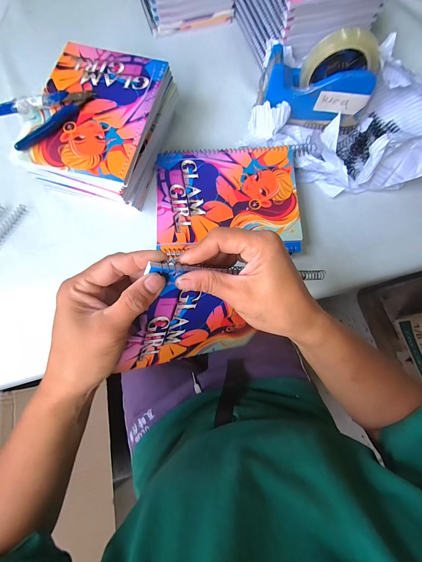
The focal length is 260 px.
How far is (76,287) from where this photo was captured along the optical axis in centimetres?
19.0

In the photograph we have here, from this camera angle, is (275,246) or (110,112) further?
(110,112)

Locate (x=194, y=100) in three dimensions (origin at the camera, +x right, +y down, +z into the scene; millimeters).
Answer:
(-29, -313, 446)

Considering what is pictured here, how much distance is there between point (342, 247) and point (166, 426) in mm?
387

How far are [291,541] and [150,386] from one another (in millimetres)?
338

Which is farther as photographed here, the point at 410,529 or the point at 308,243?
the point at 308,243

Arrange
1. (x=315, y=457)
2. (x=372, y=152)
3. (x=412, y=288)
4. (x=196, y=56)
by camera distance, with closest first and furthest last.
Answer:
(x=315, y=457), (x=372, y=152), (x=196, y=56), (x=412, y=288)

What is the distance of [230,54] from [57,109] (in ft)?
1.09

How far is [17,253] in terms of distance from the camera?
0.38 metres

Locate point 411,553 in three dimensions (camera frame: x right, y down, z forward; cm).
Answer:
(11.9, 16.2, 15.2)

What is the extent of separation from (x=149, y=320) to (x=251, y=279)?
100 mm

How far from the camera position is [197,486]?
236 millimetres

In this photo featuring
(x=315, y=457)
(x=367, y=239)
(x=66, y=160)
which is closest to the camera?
(x=315, y=457)

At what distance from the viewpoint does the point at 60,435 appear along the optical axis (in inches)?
8.12

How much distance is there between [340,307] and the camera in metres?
1.18

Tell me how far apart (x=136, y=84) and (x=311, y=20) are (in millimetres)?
267

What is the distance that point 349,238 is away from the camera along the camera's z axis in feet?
1.26

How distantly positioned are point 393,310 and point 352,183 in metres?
0.80

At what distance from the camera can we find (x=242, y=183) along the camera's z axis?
14.48 inches

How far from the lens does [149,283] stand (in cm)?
19.1

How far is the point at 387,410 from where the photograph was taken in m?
0.25

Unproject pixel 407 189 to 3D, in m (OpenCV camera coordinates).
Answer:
(0.309, -0.144, 0.405)

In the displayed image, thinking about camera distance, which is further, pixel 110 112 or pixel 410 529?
pixel 110 112
